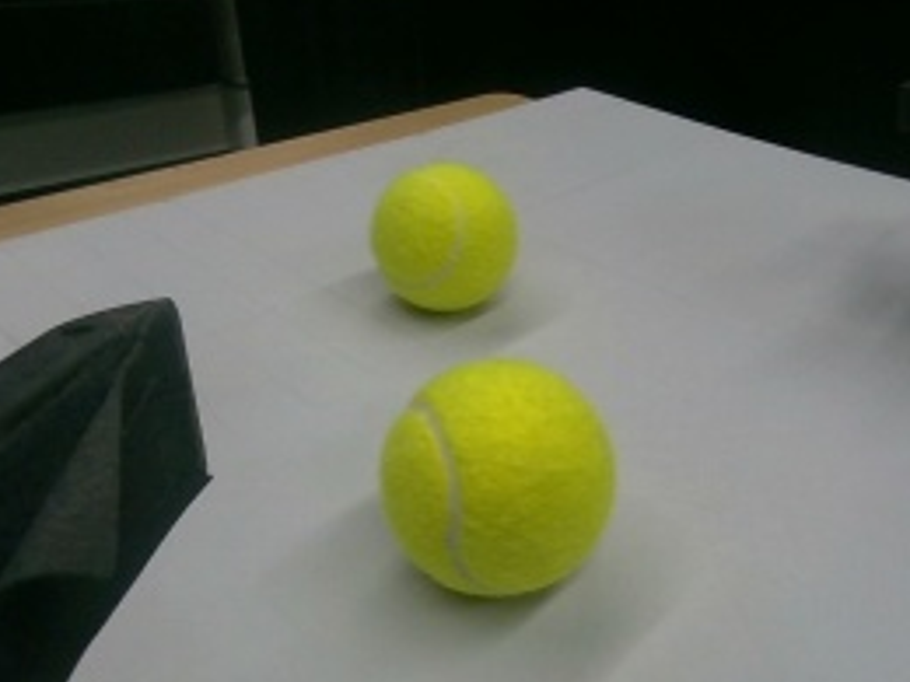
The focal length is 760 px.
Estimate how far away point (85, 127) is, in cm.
153.2
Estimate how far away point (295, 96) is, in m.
1.811
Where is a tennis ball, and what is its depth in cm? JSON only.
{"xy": [495, 466], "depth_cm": 18.9}
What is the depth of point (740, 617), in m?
0.223
